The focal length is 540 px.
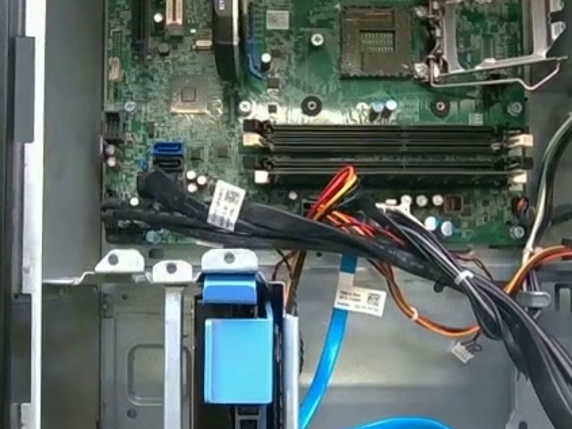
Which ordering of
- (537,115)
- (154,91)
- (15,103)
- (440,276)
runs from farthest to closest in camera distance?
(537,115) > (154,91) > (440,276) > (15,103)

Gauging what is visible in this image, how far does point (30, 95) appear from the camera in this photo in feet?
0.513

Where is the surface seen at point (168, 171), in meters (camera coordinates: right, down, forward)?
(-0.067, -0.024, 0.305)

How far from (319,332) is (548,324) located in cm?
12.2

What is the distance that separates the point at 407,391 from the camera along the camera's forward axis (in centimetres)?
32.2

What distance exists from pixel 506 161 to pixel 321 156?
4.01 inches

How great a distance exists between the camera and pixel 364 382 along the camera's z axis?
0.321 meters

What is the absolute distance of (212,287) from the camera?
0.161 meters

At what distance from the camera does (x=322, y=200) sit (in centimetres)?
25.1

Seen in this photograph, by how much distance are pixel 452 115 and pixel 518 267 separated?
3.82 inches

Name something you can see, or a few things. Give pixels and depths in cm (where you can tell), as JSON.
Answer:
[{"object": "grey sheet-metal cage", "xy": [134, 387], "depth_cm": 30.7}, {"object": "flat blue disk wire", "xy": [391, 428]}]

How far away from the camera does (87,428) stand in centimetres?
26.5

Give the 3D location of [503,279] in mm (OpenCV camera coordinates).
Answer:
(127, 38, 321)

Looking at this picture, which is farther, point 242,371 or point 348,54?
point 348,54

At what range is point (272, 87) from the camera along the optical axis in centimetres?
31.8

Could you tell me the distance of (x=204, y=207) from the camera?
239 millimetres

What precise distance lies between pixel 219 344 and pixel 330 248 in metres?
0.099

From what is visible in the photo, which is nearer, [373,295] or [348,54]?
[373,295]
